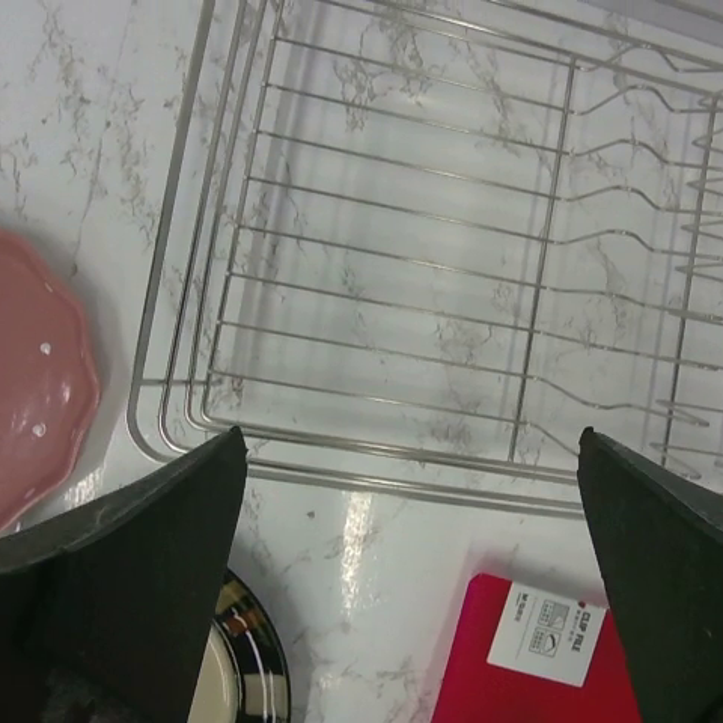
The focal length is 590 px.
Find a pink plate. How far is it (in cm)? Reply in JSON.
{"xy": [17, 369], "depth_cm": 34.5}
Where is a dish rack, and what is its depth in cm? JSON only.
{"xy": [469, 232], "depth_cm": 40.6}
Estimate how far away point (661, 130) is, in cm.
43.3
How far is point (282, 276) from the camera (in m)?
0.383
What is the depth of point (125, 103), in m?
0.369
